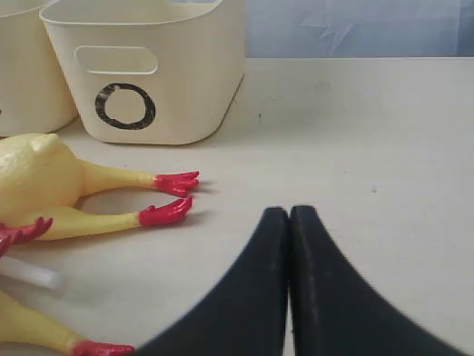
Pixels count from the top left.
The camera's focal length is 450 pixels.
Measured only along the gripper's pointing direction, how far away from the fingertips is the chicken at column 23, row 324?
0.122 metres.
In the gripper's frame, where vertically is the chicken at column 23, row 324 compared with the gripper's line of pointing?
0.150 metres down.
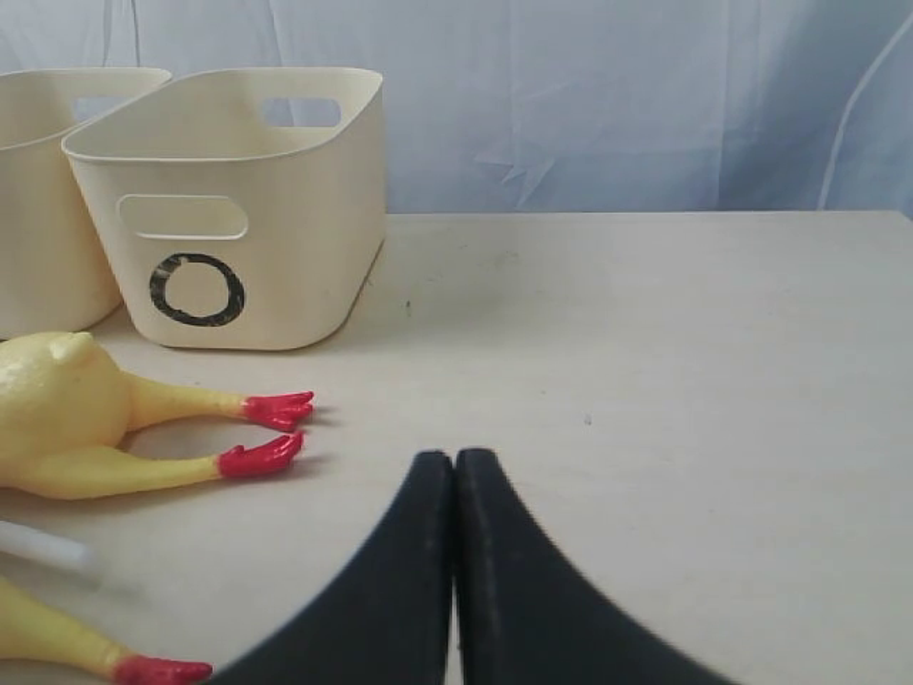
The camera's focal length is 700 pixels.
Measured only along the gripper's pointing direction, how far away from the fingertips is the small chicken?
0.226 metres.
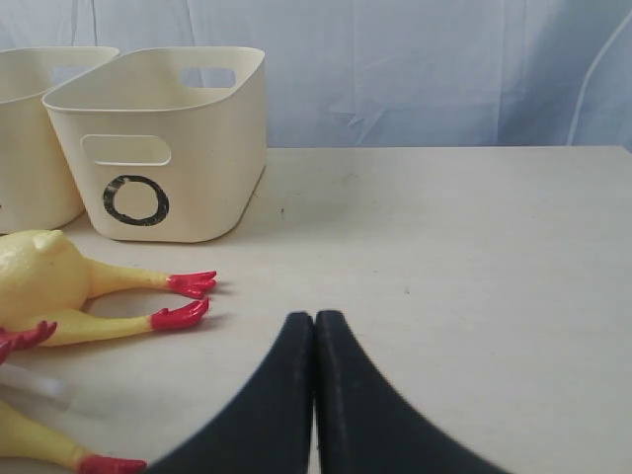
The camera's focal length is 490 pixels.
Measured only along the gripper's pointing direction, how far away from the fingertips is the chicken at column 49, row 280?
0.225 metres.
